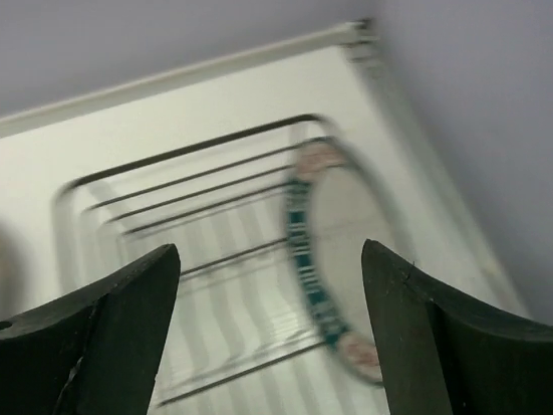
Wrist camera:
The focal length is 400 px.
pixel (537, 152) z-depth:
0.35 m.
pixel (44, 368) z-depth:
0.07 m.
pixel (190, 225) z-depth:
0.43 m.
